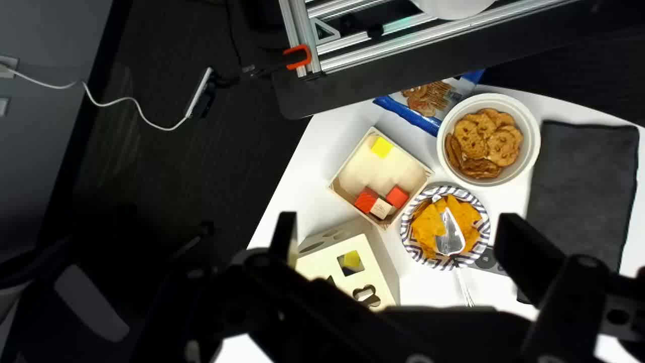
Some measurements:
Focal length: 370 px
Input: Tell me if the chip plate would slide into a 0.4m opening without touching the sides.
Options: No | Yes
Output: Yes
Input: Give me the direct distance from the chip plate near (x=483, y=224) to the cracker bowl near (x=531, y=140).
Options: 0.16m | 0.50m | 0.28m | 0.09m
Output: 0.16m
